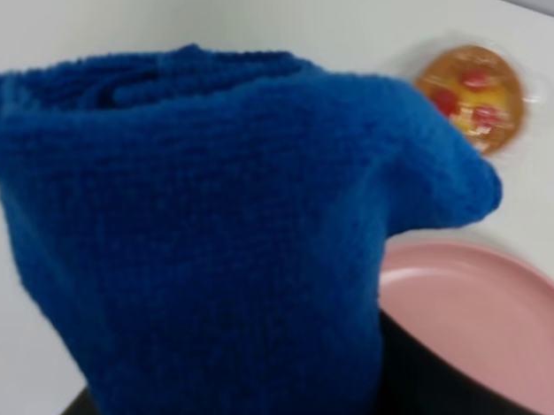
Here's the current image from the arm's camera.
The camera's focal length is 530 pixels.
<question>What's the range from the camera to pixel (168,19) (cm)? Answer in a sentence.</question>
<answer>The estimated depth of pixel (168,19) from the camera is 39.9 cm.</answer>
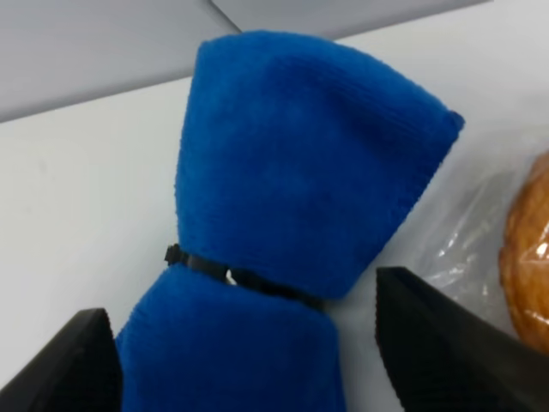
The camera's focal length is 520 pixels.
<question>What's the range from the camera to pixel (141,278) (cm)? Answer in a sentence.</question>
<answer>The estimated depth of pixel (141,278) from the camera is 26.1 cm.</answer>
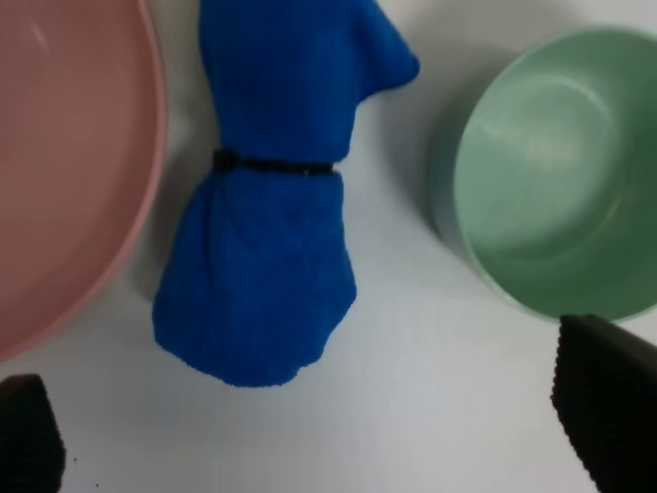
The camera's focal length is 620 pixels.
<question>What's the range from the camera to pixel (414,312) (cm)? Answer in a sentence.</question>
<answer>The estimated depth of pixel (414,312) from the camera is 28.3 cm.</answer>
